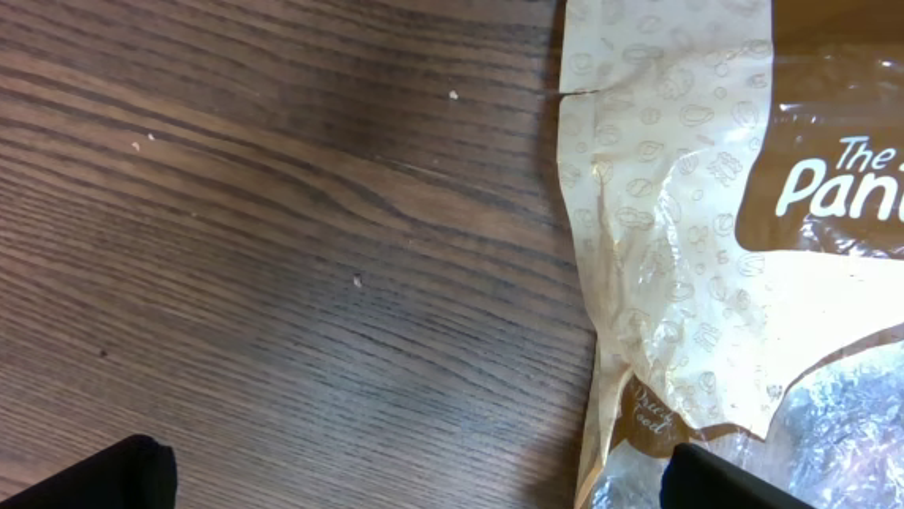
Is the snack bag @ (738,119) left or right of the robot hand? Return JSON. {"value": "right"}
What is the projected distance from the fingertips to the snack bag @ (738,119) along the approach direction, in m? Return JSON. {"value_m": 0.046}
